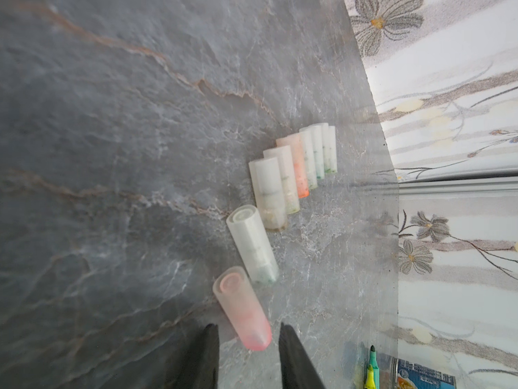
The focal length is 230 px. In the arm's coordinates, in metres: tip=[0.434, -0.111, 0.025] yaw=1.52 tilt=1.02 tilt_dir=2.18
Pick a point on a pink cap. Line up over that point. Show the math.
Pink cap: at (243, 309)
Going straight down, the gripper lands at: (219, 326)
Offset right in the image ≈ 0.007 m
Offset up in the image ≈ 0.006 m
Image right, in the arm's axes = (cos(yaw), sin(yaw)) = (cos(1.52), sin(1.52)) = (0.051, 0.999)
Image up, in the arm's axes = (-sin(yaw), cos(yaw)) = (-0.999, 0.051)
Move = offset right * image right + offset up * image up = 0.007 * (0.051, 0.999) + 0.006 * (-0.999, 0.051) = (-0.006, 0.007) m
Goal = tip + move = (0.434, -0.111) + (-0.006, 0.007) = (0.428, -0.104) m
Length of the move = sqrt((-0.006)^2 + 0.007^2) = 0.009 m
Lined up to begin with (within 0.02 m)? 0.009 < 0.02, so yes
